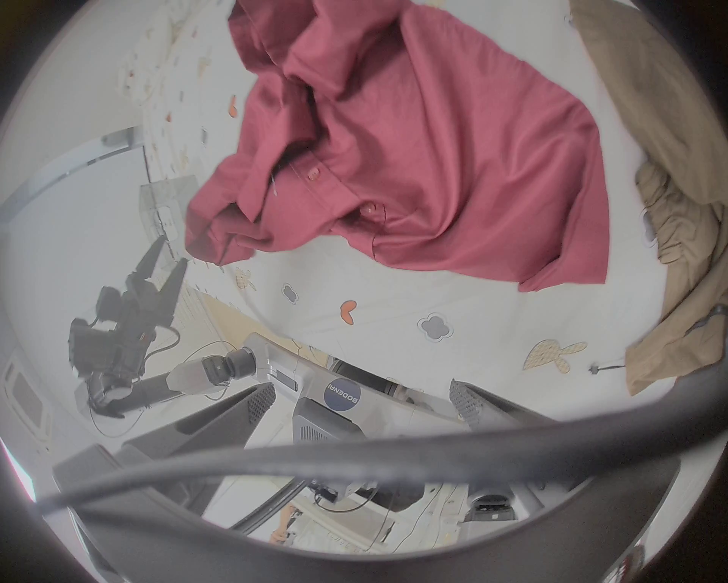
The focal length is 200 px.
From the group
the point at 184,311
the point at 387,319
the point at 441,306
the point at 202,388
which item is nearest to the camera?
the point at 441,306

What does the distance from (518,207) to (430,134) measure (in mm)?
94

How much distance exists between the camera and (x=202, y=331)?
2123 millimetres

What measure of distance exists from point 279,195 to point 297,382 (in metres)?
0.43

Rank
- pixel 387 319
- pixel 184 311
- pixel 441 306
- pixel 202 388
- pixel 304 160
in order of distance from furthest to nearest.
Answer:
pixel 184 311 → pixel 202 388 → pixel 387 319 → pixel 441 306 → pixel 304 160

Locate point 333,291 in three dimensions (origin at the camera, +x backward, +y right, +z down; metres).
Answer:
(-0.316, -0.049, -0.001)

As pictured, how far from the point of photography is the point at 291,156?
185mm

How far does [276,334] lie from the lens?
52.5cm

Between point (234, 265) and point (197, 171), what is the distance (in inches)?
10.61

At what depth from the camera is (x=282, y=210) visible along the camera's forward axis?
8.18 inches

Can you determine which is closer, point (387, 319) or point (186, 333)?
point (387, 319)

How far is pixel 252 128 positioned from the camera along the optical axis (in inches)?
8.00

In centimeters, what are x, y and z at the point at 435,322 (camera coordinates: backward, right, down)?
(-24.7, 9.4, 3.9)

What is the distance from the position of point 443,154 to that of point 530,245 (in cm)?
10.6

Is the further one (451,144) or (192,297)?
(192,297)

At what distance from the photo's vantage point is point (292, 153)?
0.18 metres

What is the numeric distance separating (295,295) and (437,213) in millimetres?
306

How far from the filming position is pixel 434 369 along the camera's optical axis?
0.959 feet

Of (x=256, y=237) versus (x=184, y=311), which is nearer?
(x=256, y=237)

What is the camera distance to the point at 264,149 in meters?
0.17

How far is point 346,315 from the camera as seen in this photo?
12.96 inches

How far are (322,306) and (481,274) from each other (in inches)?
10.34

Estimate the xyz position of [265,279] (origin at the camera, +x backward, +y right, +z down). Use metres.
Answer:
(-0.410, -0.216, -0.028)
